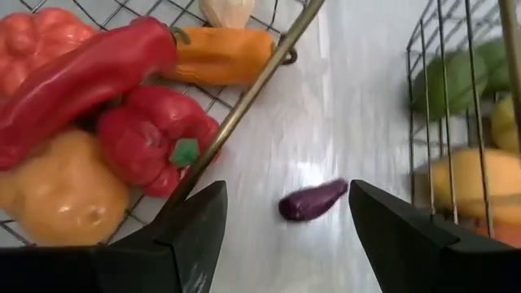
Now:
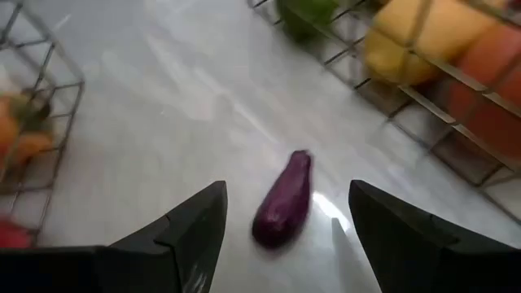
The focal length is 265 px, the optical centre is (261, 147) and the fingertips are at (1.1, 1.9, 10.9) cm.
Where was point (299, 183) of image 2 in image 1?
[326, 200]
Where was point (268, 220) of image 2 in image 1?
[293, 205]
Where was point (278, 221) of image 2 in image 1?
[299, 211]
